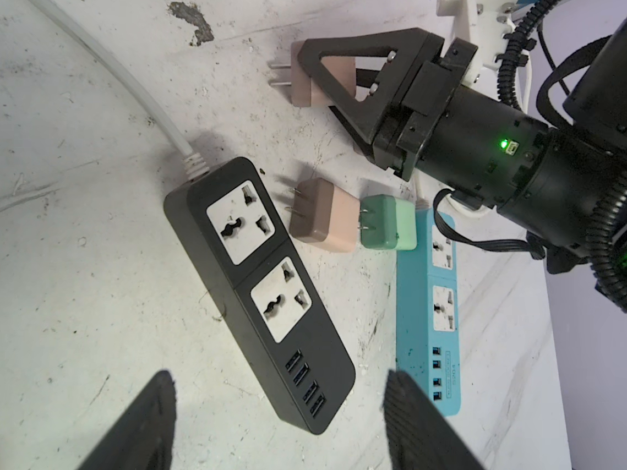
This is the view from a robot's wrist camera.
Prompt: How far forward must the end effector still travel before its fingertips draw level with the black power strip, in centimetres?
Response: It's 10.0 centimeters.

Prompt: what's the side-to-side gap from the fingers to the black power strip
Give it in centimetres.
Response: Best guess: 1.4 centimeters left.

